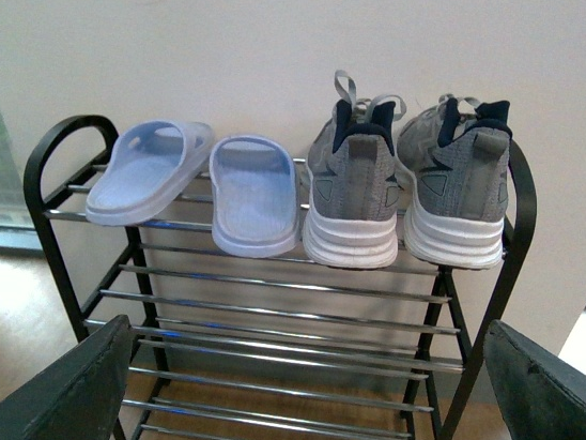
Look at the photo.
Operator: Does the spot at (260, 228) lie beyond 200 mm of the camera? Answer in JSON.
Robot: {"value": true}
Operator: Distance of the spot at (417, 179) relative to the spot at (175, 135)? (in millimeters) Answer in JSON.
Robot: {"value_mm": 275}
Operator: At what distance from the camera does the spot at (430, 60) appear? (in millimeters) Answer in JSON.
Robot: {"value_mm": 500}
